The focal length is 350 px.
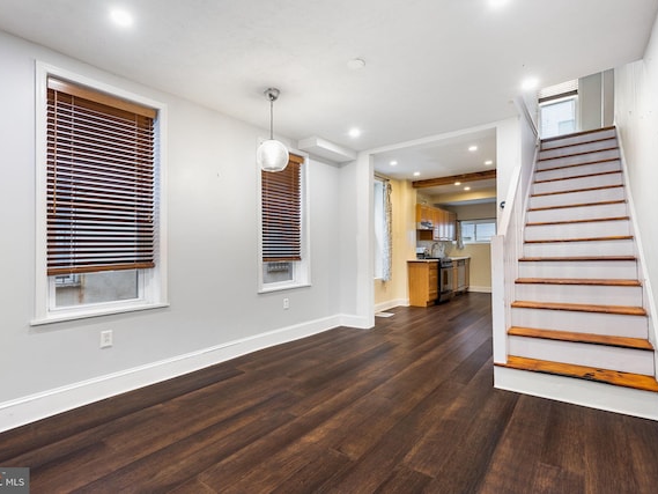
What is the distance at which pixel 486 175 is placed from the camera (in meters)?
6.32

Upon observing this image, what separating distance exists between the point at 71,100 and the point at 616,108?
612 centimetres

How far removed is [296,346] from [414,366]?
1355 millimetres

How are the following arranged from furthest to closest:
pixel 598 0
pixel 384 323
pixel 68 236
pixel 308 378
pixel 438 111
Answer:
pixel 384 323
pixel 438 111
pixel 308 378
pixel 68 236
pixel 598 0

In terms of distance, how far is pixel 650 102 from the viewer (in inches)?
98.7

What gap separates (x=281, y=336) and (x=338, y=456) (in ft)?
7.64

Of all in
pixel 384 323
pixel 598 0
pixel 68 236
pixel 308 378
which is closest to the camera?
pixel 598 0

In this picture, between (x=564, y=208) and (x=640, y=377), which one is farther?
(x=564, y=208)

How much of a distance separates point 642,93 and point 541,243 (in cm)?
143

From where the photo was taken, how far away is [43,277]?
2275mm

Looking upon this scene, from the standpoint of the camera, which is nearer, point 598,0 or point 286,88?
point 598,0

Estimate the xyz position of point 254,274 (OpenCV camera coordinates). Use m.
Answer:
(-0.82, 0.31, 3.81)

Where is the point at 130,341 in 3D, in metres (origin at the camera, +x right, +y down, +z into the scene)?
(-1.59, 0.76, 2.72)

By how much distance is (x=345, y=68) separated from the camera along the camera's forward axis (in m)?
2.69

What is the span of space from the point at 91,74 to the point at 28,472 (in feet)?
8.48

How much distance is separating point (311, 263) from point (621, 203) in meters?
3.40

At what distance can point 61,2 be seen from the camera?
191 centimetres

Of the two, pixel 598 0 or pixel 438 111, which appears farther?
pixel 438 111

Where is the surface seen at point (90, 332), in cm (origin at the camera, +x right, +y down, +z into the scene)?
(-175, 63, 250)

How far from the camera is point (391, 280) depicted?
22.0ft

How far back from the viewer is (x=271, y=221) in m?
4.08

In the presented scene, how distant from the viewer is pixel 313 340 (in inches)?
166

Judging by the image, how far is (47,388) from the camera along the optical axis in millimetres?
2276
